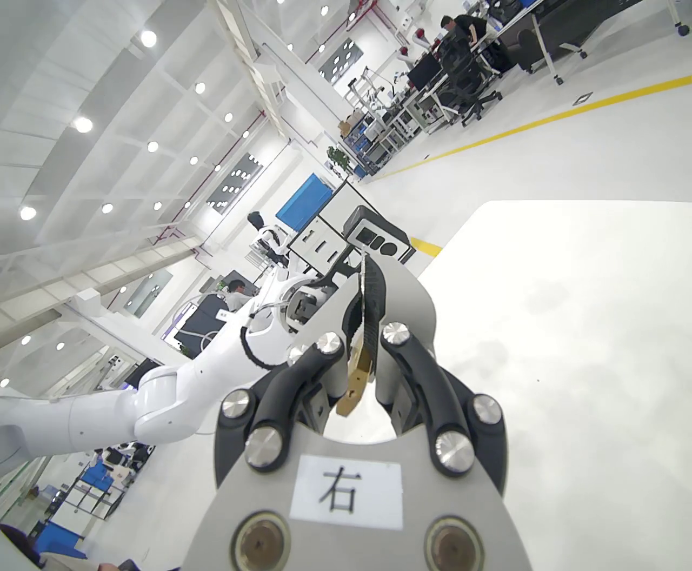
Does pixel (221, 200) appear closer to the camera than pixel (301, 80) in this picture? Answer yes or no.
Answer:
no
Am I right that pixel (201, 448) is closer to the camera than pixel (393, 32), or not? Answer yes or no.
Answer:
yes
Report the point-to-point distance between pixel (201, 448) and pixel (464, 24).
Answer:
6.95 m
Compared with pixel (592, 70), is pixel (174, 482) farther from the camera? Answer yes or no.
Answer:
yes
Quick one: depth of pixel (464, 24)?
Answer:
3.51 m
